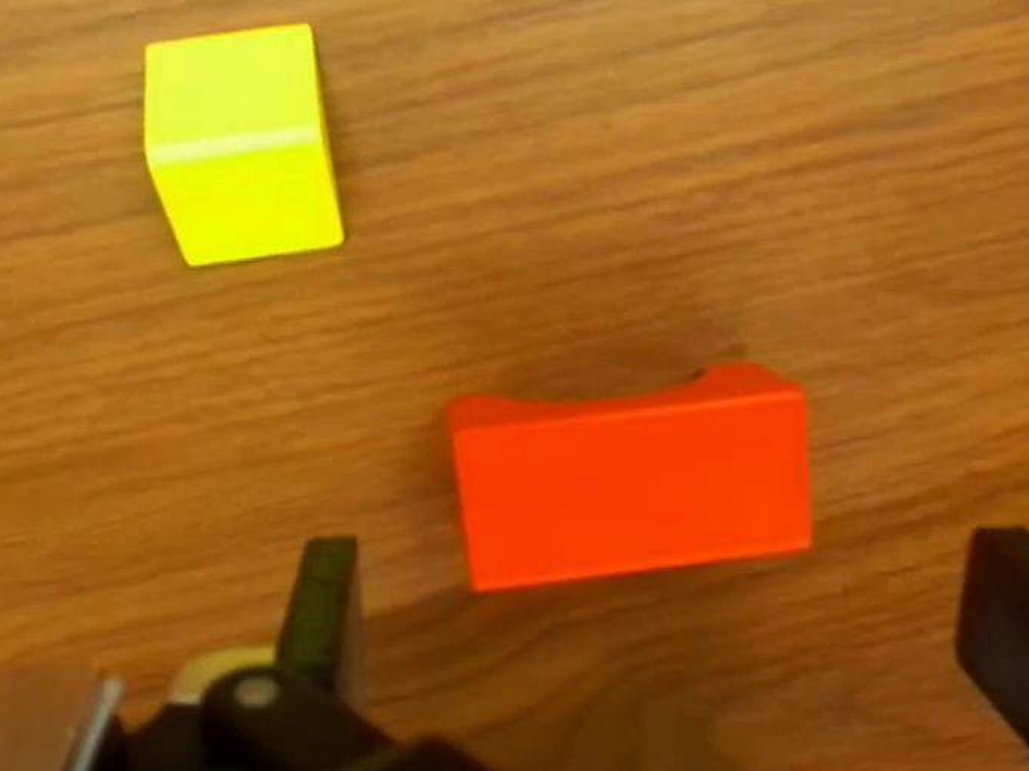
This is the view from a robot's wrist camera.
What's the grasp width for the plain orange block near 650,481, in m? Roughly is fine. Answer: 0.03 metres
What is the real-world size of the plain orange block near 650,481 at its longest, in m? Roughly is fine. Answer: 0.06 metres
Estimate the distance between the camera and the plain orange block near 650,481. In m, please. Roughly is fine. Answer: 0.19 metres
